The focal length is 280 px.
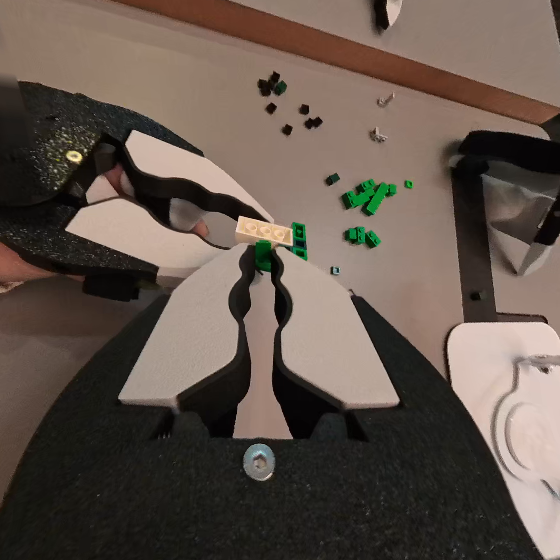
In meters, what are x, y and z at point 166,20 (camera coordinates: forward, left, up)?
(0.255, 0.112, 0.255)

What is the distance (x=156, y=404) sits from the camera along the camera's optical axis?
2.43 inches

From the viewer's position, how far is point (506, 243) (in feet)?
1.17

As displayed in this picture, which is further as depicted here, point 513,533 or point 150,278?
point 150,278

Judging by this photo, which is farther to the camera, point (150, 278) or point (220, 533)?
point (150, 278)

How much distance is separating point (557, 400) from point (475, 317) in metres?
0.13

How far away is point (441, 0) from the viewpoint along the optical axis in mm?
344

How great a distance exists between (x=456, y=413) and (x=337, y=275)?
8.46 inches

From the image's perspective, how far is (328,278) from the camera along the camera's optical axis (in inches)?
4.12

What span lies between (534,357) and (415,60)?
346mm

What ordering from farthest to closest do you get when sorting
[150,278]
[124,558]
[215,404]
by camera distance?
1. [150,278]
2. [215,404]
3. [124,558]

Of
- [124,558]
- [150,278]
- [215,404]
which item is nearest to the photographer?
[124,558]

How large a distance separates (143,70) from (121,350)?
0.28 meters

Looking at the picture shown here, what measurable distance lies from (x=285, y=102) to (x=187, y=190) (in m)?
0.20

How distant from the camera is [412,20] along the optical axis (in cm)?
32.2

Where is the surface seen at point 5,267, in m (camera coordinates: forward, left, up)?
(0.131, 0.139, 0.006)

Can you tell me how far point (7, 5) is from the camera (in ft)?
0.69

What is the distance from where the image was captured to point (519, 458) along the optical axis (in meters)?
0.30

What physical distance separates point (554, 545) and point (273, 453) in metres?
0.44

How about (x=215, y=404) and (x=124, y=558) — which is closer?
(x=124, y=558)

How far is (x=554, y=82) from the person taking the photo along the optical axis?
15.33 inches

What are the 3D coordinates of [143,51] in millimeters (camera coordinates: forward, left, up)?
(243, 129, 214)

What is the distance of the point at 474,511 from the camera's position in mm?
51
